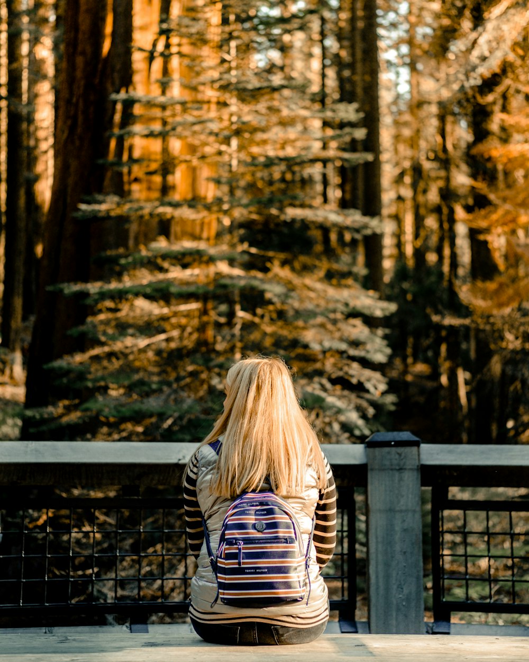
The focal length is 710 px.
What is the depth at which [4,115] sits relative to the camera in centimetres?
2383

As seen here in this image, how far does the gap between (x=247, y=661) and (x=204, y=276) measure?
21.6ft

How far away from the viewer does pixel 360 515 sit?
884 cm

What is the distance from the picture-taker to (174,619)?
279 inches

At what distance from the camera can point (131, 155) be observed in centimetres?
1030

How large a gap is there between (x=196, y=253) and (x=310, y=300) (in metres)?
1.59

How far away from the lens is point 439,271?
22797 millimetres

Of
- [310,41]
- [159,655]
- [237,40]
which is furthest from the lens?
[310,41]

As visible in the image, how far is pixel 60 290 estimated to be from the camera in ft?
32.9

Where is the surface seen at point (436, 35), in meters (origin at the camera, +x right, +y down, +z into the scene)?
(3.69, -6.33, 15.23)

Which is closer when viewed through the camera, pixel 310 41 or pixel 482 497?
pixel 482 497

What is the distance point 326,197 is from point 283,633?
21473mm

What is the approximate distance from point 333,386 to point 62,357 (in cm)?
383

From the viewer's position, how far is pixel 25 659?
281 centimetres

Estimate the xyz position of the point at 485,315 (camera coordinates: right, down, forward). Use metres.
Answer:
(3.81, -0.27, 12.27)

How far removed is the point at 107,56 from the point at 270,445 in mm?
9575

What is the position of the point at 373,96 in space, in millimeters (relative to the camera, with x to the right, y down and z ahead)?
(2479, -5324, 16141)

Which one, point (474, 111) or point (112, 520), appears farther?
point (474, 111)

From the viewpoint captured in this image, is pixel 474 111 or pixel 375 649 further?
pixel 474 111

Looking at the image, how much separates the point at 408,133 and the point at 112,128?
56.5 ft

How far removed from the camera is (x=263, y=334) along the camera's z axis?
920 centimetres

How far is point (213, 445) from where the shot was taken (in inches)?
124

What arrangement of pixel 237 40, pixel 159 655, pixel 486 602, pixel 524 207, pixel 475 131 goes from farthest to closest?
pixel 475 131, pixel 524 207, pixel 237 40, pixel 486 602, pixel 159 655
